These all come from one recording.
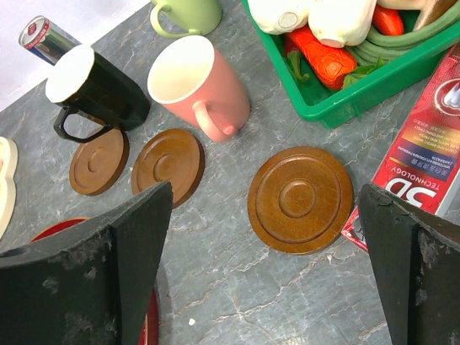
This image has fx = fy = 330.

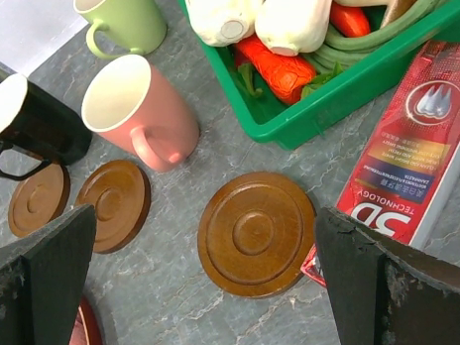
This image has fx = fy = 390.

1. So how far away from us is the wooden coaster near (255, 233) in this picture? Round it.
I'd say 33 cm.
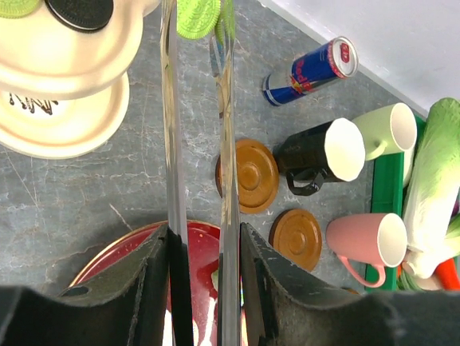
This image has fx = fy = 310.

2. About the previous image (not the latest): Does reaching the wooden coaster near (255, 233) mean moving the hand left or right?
Right, I think.
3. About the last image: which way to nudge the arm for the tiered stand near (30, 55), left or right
Left!
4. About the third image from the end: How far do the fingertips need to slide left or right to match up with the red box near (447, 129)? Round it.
Roughly 15 cm to the right for the red box near (447, 129).
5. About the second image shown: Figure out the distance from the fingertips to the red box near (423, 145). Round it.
roughly 18 cm
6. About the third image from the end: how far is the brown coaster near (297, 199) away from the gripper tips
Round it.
About 19 cm from the brown coaster near (297, 199).
